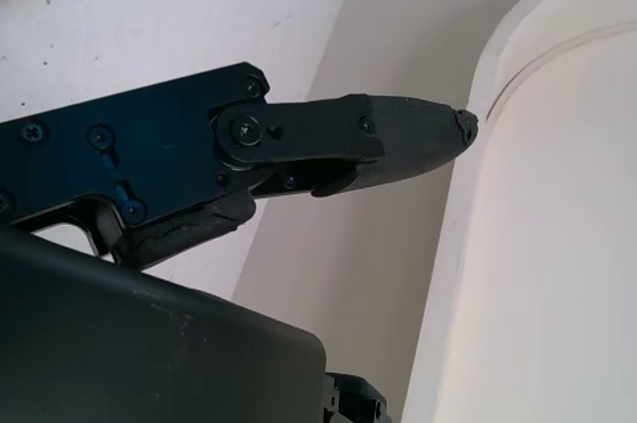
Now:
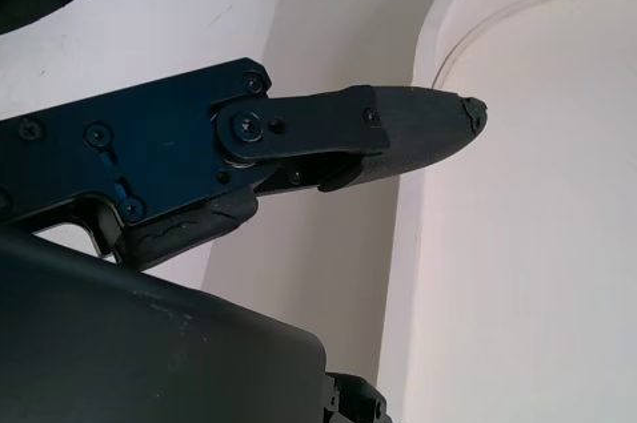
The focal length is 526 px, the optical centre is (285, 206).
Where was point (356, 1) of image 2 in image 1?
[418, 20]
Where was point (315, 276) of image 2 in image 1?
[350, 292]
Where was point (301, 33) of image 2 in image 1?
[360, 49]
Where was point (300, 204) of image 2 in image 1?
[342, 218]
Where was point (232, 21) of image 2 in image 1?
[289, 29]
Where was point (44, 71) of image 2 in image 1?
[97, 56]
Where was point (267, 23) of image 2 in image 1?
[325, 34]
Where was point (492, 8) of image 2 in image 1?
[560, 36]
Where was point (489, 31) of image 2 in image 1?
[555, 59]
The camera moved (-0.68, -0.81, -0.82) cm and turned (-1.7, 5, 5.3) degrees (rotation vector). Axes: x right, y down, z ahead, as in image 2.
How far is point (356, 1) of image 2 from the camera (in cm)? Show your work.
Match in image 1: (418, 20)
Lens distortion: small
With the camera's turn undone = (418, 20) rotated by (1.7, -5, -5.3) degrees = (353, -4)
Disparity in y = -4 − 1 = -5 px, too small to triangulate
Depth ≈ 123.3 cm
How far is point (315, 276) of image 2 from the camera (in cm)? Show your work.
Match in image 1: (350, 292)
Lens distortion: small
With the camera's turn undone = (350, 292) rotated by (1.7, -5, -5.3) degrees = (311, 271)
Disparity in y = 271 − 276 = -5 px, too small to triangulate
Depth ≈ 98.9 cm
